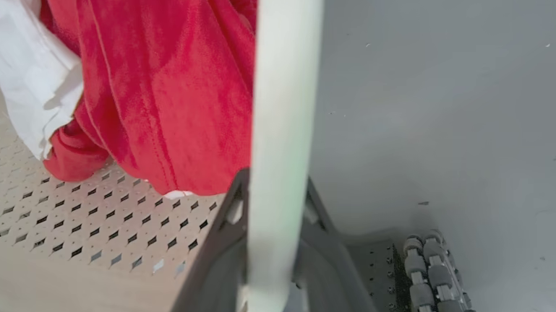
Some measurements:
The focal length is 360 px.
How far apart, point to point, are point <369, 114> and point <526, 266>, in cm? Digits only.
29.9
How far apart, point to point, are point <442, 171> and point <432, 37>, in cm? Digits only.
16.3
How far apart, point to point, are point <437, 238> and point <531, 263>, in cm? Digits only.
13.2
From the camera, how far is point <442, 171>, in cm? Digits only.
45.0
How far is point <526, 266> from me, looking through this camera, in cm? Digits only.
47.8
